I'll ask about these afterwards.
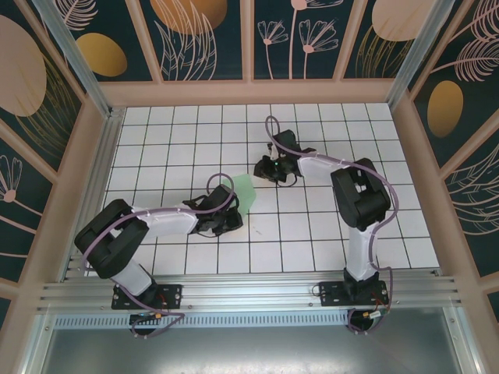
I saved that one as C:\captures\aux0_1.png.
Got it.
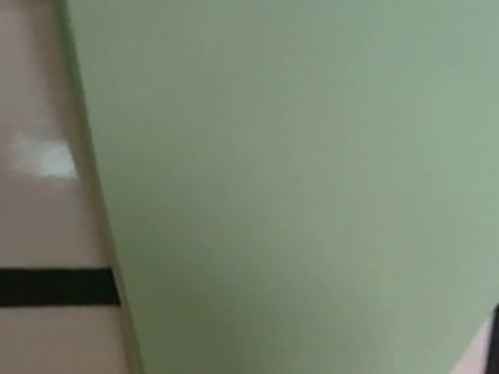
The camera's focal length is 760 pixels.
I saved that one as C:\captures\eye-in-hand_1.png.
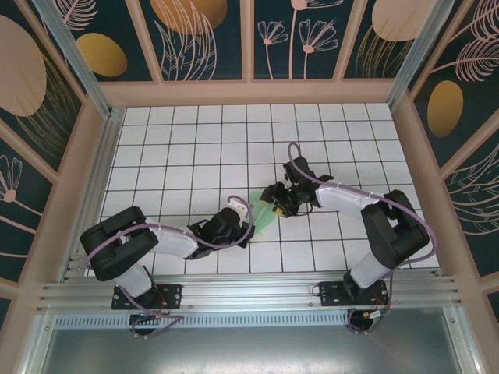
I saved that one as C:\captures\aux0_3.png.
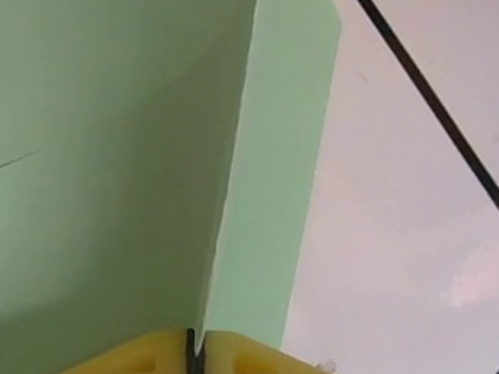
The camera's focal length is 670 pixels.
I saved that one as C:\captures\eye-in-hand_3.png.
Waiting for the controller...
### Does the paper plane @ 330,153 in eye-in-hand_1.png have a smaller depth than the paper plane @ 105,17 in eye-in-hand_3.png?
yes

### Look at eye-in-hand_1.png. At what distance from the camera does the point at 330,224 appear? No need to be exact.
9 cm

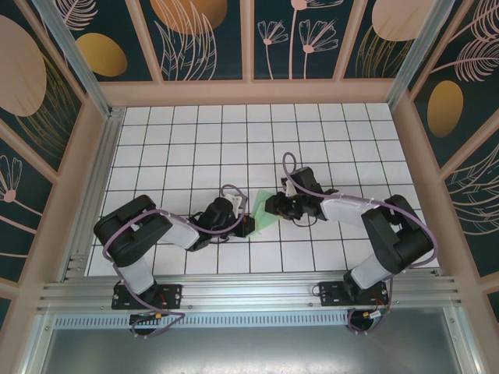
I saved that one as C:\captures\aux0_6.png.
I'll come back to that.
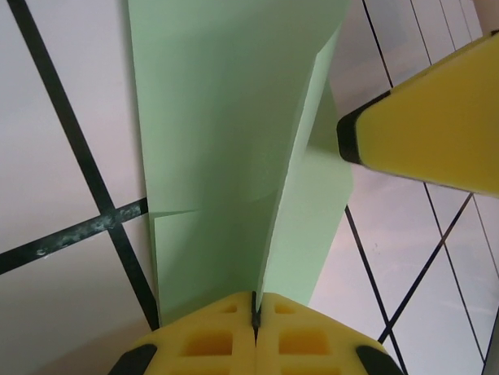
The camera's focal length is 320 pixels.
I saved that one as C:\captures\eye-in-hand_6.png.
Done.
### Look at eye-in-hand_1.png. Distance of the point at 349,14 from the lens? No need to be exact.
9 cm

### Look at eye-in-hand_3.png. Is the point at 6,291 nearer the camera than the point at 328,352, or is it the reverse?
the point at 6,291

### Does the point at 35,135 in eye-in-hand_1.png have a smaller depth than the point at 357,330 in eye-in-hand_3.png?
yes

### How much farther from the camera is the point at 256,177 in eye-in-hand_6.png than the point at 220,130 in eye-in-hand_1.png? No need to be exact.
3 cm

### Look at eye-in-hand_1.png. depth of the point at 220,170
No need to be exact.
8 cm

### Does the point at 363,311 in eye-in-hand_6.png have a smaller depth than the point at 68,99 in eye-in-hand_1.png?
no

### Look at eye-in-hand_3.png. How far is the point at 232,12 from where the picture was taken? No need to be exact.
13 cm

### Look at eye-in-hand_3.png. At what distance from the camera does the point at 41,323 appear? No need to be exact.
10 cm

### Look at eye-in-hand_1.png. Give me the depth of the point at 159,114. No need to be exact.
8 cm

